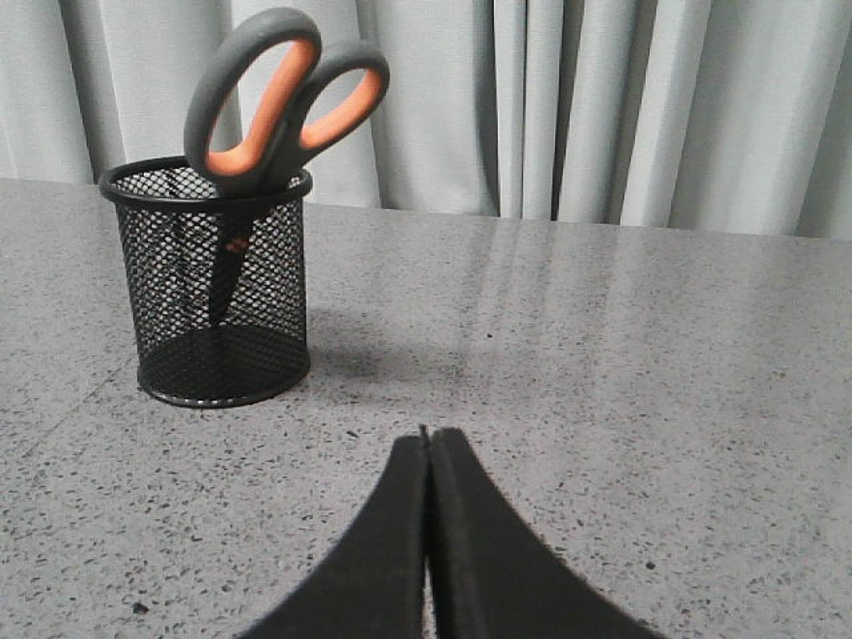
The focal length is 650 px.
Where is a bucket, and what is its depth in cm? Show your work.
Pixel: (214, 285)
Edge pixels: (129, 282), (304, 283)
Apparent size = √((304 − 129)² + (283 − 282)²) = 175 px
Actual size ≈ 7.4 cm
Distance from the camera = focal length × actual size ÷ apparent size = 650 × 7.4 ÷ 175 = 27.5 cm
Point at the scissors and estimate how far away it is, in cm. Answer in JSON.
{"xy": [273, 93], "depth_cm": 22.8}
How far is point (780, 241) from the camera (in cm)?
56.9
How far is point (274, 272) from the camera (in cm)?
28.5
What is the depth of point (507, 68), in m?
0.576
